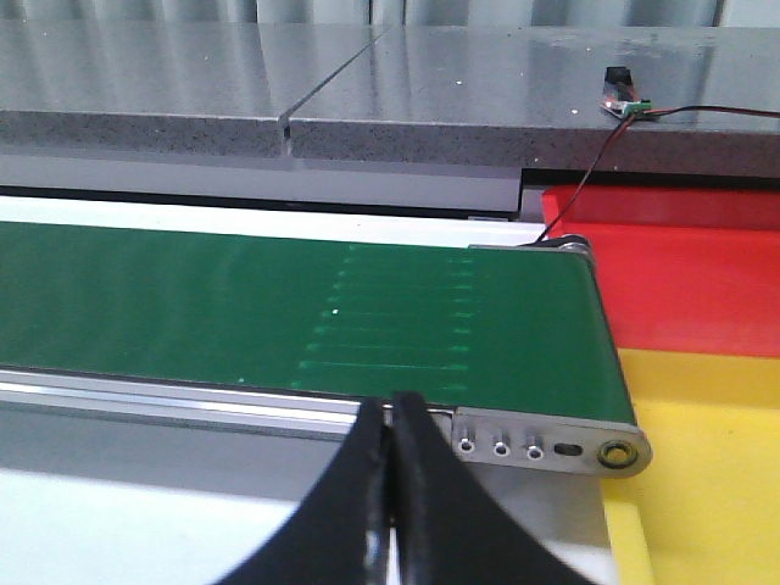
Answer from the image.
**The red tray near <696, 287>: left or right of the hand? Use a full sentence.**
To line up with the red tray near <696, 287>, the gripper must shift right.

**Find the offset of the yellow tray near <706, 475> from the fingertip point, expressed in the gripper frame. Measure in millimeters. Use a full sentence.**
Along the gripper's own axes, the yellow tray near <706, 475> is offset from the fingertips by 158 millimetres right, 127 millimetres down and 147 millimetres forward.

**What advance is still needed to bring the fingertips level with the red tray near <696, 287> in millimeters? Use a full sentence.**
The approach-axis offset between the TCP and the red tray near <696, 287> is 322 millimetres.

